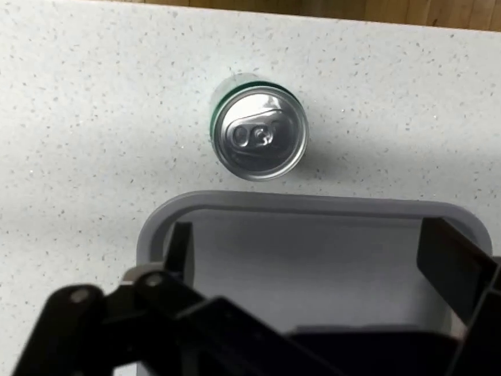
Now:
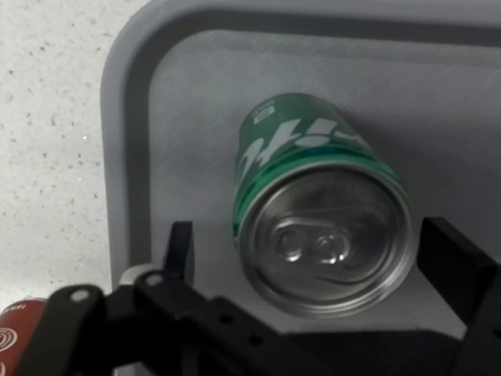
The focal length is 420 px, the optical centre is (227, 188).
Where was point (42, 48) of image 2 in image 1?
[100, 218]
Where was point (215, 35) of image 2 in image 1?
[202, 212]
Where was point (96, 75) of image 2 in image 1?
[131, 232]
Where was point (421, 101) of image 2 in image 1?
[321, 244]
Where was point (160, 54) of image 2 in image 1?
[170, 223]
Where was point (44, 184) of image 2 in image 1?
hidden
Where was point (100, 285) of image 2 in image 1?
hidden
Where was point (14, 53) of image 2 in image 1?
[83, 221]
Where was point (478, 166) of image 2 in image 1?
[357, 278]
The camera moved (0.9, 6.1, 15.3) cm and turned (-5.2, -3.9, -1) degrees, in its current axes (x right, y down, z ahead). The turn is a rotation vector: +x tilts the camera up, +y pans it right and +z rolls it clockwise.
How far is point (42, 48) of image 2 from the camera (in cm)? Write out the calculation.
In image 1: (100, 218)
Lens distortion: small
With the camera's turn undone = (100, 218) rotated by (5.2, 3.9, 1) degrees = (131, 178)
Shift in y = 178 − 48 = 130 px
Pixels from centre = 178 − 188 = -10 px
Depth = (focal length × move down − pixels from centre × move ahead) ÷ shift = (420 × 6.1 − (-10) × 15.3) ÷ 130 = (2562 − (-153)) ÷ 130 = 2715 ÷ 130 = 20.9 cm
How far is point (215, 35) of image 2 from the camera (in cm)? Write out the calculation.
In image 1: (202, 212)
Lens distortion: small
With the camera's turn undone = (202, 212) rotated by (5.2, 3.9, 1) degrees = (231, 174)
Shift in y = 174 − 35 = 139 px
Pixels from centre = 174 − 188 = -14 px
Depth = (focal length × move down − pixels from centre × move ahead) ÷ shift = (420 × 6.1 − (-14) × 15.3) ÷ 139 = (2562 − (-214.2)) ÷ 139 = 2776.2 ÷ 139 = 20.0 cm
